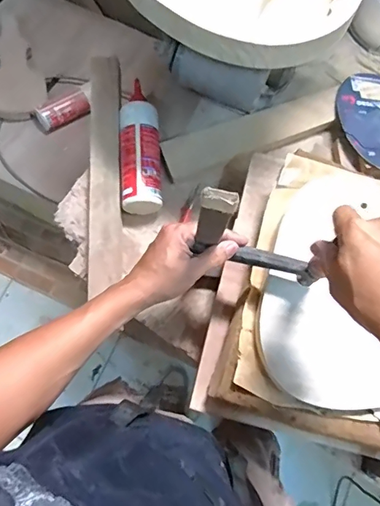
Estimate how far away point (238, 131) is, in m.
0.779
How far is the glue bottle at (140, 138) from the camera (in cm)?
76.2
